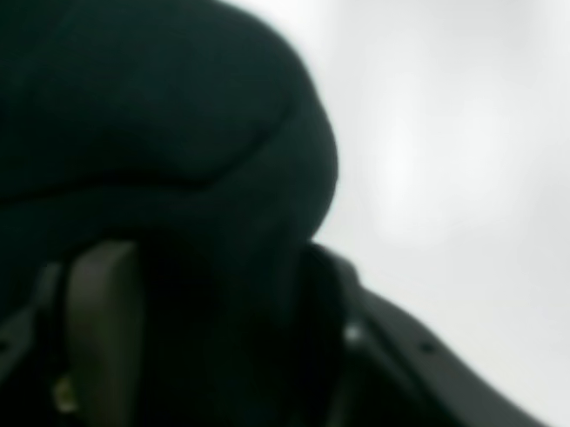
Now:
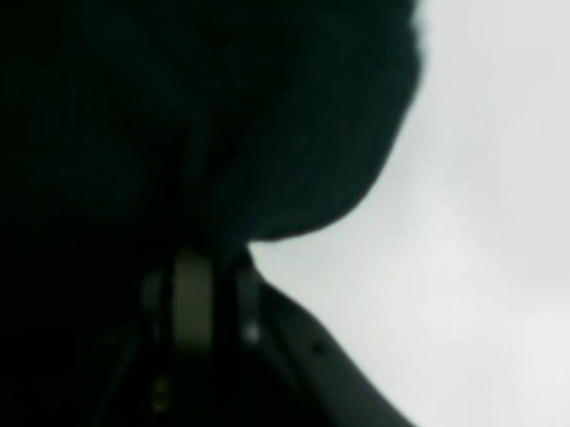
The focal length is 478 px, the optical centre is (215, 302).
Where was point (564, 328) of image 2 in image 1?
out of view
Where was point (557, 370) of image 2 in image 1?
out of view
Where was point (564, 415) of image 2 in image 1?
out of view
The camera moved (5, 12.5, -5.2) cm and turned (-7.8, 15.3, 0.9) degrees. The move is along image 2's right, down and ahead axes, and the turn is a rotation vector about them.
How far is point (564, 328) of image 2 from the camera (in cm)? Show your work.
Match in image 1: out of view, so can't triangulate
Depth by eye ≈ 18.0 cm
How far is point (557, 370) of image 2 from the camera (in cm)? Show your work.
Match in image 1: out of view, so can't triangulate
Depth by eye ≈ 18.2 cm
